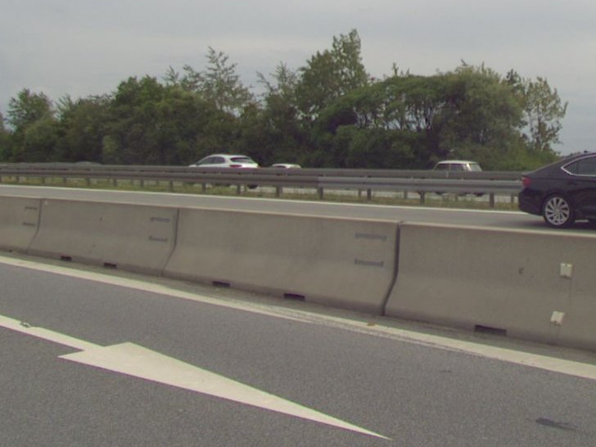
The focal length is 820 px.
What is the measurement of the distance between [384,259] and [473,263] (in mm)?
1009

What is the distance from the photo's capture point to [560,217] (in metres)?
15.0

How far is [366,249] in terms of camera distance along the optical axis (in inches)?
306

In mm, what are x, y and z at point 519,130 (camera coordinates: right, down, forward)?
(17521, -7126, 63040)

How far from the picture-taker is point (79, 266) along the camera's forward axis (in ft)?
36.9

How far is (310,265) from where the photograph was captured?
27.1ft

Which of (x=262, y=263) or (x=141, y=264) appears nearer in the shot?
(x=262, y=263)

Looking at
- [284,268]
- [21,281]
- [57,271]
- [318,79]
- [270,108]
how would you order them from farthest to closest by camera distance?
[270,108]
[318,79]
[57,271]
[21,281]
[284,268]

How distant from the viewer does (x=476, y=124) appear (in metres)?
53.9

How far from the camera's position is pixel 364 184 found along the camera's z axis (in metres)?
23.8

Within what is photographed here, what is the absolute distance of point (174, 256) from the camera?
32.5 ft

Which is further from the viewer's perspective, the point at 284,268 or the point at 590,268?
the point at 284,268

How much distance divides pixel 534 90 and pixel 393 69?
14.3 m

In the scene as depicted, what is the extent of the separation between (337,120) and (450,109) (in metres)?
11.9

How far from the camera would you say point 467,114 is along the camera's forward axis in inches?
2127

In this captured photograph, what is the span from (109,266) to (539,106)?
5231cm

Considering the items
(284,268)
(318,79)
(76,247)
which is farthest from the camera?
(318,79)

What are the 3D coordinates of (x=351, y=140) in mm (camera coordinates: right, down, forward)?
(3891, -5764, 57890)

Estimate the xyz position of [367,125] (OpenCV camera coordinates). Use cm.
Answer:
(545, -732, 6233)

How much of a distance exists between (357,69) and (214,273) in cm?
5751

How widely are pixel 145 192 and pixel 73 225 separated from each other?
67.2 ft

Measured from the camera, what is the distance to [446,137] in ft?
178

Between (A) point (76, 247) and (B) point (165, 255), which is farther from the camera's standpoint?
(A) point (76, 247)
